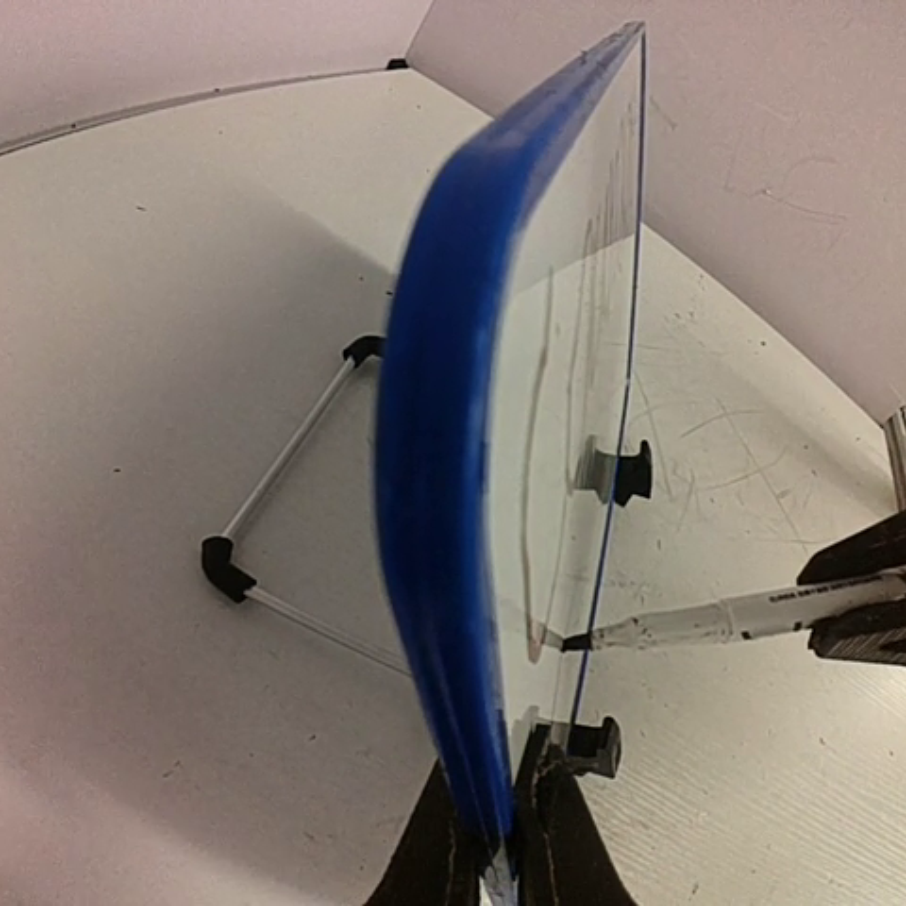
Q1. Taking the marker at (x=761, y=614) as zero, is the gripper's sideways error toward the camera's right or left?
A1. Left.

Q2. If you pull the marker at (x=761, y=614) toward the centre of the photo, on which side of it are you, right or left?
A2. Left.

